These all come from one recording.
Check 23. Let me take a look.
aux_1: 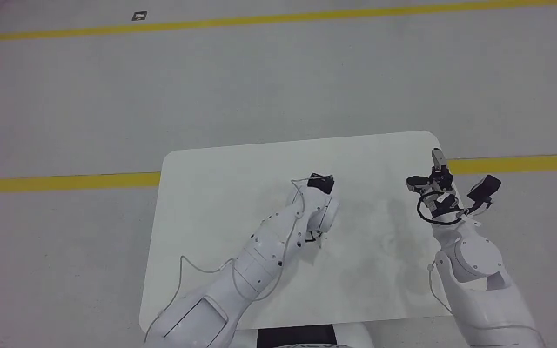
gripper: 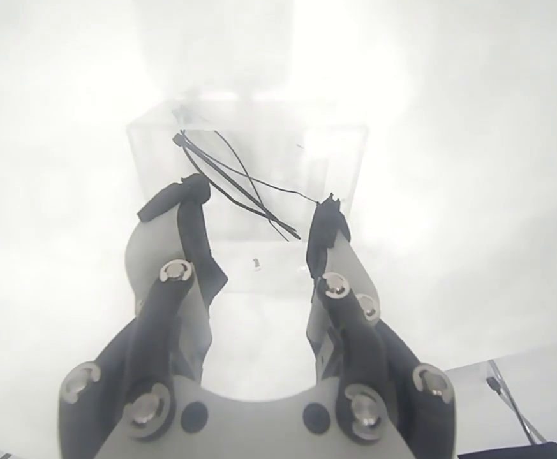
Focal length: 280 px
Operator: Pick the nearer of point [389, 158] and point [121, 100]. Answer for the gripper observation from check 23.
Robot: Point [121, 100]
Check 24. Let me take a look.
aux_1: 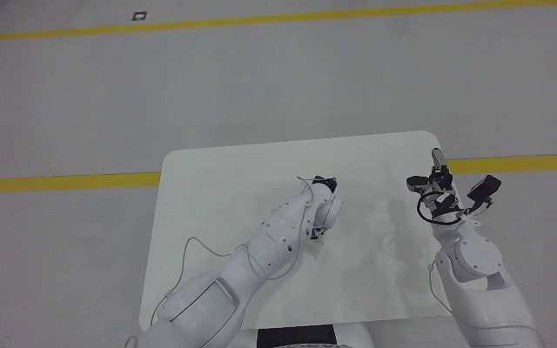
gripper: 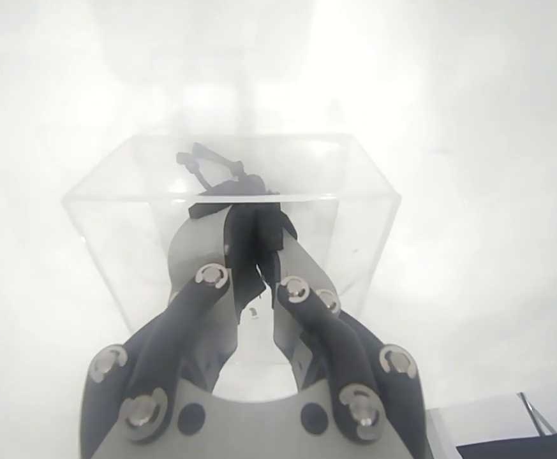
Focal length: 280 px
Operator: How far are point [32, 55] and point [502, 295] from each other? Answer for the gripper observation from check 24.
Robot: ~255 mm
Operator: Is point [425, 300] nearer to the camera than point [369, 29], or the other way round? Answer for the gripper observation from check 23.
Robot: Point [369, 29]
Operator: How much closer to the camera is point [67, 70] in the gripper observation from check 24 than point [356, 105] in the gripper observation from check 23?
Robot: 52 mm
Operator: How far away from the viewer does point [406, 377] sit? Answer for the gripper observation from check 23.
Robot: ~75 mm
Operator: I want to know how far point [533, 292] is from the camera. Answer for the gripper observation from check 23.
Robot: ~234 mm
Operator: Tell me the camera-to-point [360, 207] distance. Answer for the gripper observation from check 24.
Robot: ~136 mm
